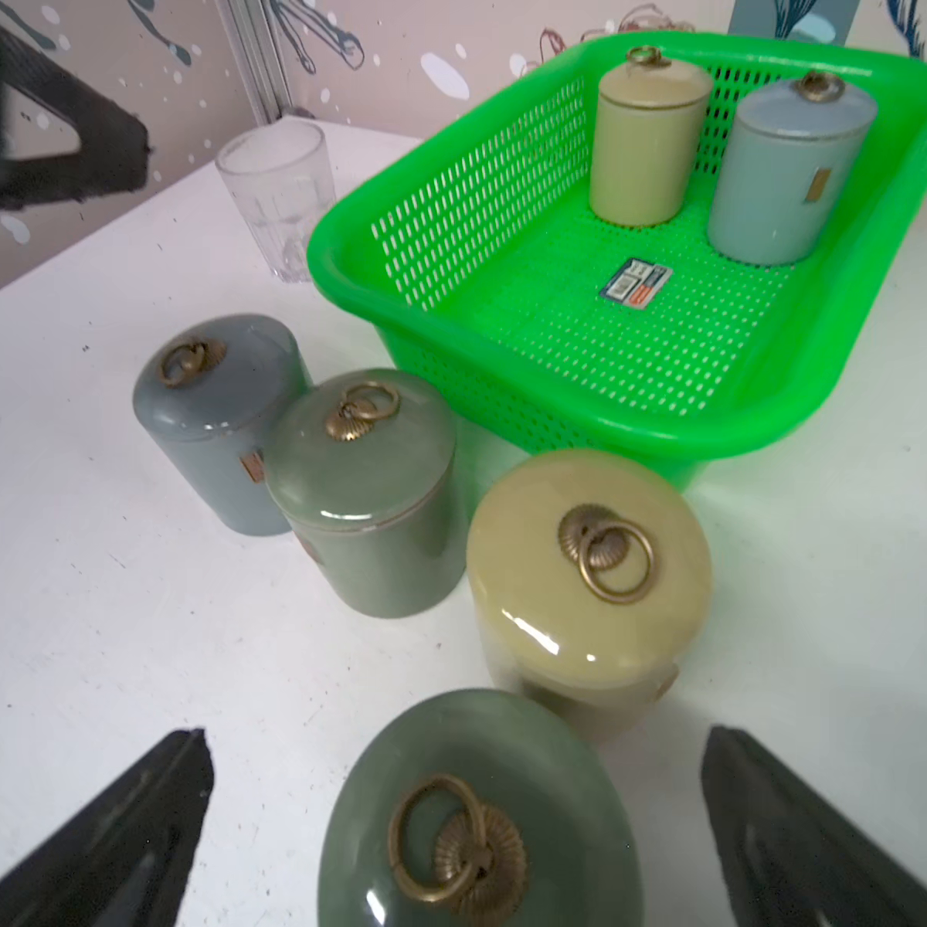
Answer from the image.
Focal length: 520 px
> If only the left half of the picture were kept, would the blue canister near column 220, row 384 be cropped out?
no
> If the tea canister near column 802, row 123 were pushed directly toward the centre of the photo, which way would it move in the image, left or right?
left
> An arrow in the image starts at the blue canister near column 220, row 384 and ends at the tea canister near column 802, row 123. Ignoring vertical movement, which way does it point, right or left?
right
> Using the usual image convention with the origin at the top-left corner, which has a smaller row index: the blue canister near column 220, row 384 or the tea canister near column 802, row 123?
the tea canister
